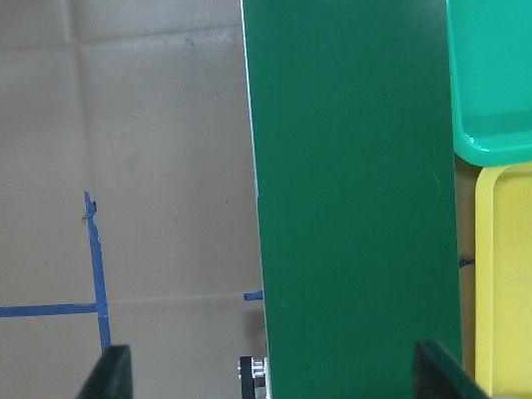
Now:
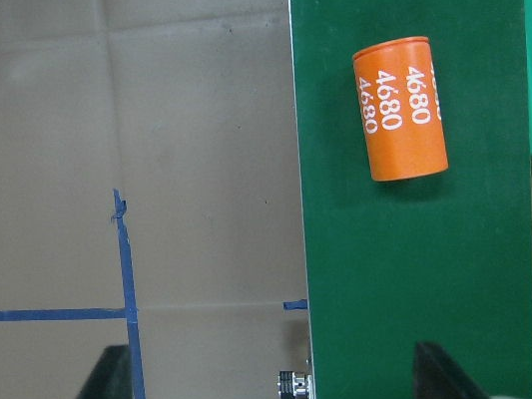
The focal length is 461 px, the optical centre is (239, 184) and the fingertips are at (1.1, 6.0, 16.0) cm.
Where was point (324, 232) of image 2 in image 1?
[278, 229]
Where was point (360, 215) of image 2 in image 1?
[311, 214]
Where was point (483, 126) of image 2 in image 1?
[415, 137]
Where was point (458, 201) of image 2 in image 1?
[395, 203]
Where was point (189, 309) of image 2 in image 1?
[156, 302]
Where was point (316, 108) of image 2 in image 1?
[270, 116]
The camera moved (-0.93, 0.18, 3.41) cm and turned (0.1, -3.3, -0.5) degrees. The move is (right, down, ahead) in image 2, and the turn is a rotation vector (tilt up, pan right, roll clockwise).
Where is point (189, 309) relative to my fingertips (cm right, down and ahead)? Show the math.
Match in image 1: (156, 302)
Lens distortion: small
Without the rotation = (156, 302) rotated by (-0.1, 3.3, 0.5) degrees = (182, 301)
Shift in y = 301 - 309 = -8 px, too small to triangulate
Depth ≈ 41.1 cm
Right of the camera = (x - centre x) · depth / focal length = (189 - 239) · 41.1 / 461 = -4.5 cm
Down from the camera = (y - centre y) · depth / focal length = (309 - 184) · 41.1 / 461 = 11.1 cm
From the fingertips = (right, down, depth) - fingertips = (-4.5, 11.1, 41.1) - (1.1, 6.0, 16.0) = (-5.6, 5.1, 25.1) cm
Between the fingers? no
